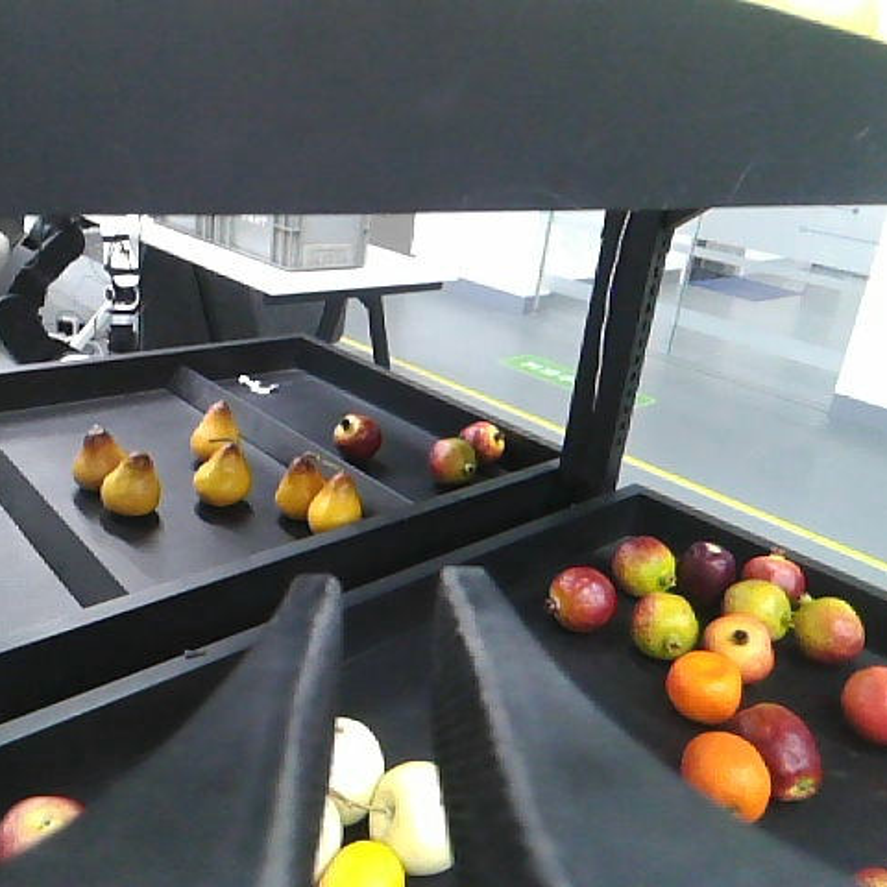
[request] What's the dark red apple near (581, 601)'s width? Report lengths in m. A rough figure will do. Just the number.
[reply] 0.08
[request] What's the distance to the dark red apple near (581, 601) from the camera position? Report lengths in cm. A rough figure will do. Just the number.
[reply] 106
